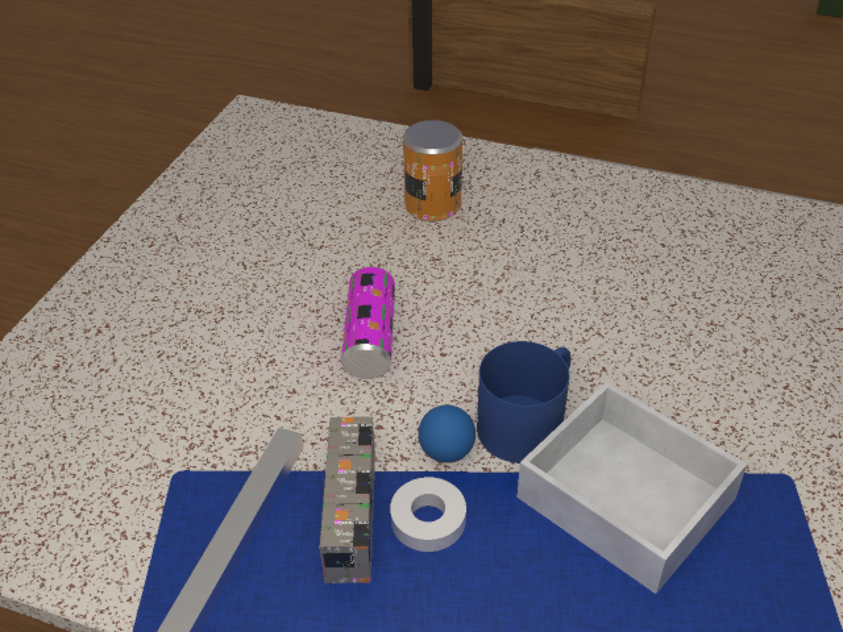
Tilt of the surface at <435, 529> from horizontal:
0°
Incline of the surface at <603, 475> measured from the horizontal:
0°
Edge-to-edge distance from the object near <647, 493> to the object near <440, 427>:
5.8 cm
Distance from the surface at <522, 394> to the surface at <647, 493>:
16.9 cm
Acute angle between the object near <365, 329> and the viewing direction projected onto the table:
1°
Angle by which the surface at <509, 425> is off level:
90°
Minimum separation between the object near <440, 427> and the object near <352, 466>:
4.3 cm
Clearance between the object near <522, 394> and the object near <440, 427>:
0.9 cm
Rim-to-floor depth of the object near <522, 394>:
7.9 cm
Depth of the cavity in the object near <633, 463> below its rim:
4.7 cm
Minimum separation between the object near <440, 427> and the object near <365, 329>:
8.9 cm
